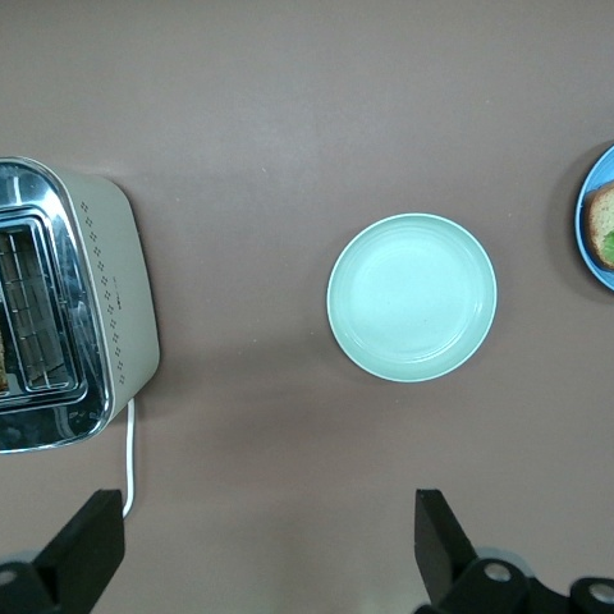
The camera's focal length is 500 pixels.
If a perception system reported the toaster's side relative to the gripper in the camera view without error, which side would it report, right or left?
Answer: left
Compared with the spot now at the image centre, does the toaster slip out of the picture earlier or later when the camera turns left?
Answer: later
